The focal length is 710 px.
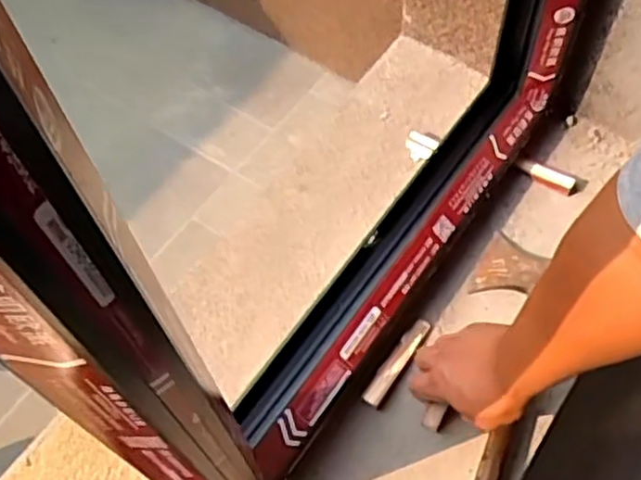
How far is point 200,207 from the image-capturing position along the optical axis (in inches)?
79.94

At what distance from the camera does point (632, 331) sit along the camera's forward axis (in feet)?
1.574

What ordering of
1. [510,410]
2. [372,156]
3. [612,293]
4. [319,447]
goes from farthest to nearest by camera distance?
[372,156]
[319,447]
[510,410]
[612,293]

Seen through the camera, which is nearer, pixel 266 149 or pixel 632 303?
pixel 632 303

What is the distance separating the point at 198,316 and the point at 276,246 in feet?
0.440

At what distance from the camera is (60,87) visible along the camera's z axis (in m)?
1.962

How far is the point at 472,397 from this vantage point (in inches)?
26.80

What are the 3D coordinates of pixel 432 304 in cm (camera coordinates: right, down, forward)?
(13.3, 7.6, 83.4)

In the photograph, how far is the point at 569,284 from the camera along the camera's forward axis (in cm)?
48.2

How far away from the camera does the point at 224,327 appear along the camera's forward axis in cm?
83.3

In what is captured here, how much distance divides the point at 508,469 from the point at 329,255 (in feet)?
1.055

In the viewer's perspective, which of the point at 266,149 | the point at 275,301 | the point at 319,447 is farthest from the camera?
the point at 266,149

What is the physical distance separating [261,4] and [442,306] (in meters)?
1.525

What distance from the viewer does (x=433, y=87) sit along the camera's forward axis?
3.333ft

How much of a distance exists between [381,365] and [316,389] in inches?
3.54

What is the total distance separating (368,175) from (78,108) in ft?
4.369

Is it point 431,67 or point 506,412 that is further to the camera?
point 431,67

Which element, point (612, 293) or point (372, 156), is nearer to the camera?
point (612, 293)

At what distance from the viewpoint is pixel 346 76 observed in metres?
2.307

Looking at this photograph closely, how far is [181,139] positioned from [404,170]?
56.97 inches

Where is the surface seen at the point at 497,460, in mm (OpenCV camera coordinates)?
(182, 226, 723)

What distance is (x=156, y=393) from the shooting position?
36.3 centimetres

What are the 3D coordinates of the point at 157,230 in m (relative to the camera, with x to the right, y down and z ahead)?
(-0.453, -0.027, 1.981)
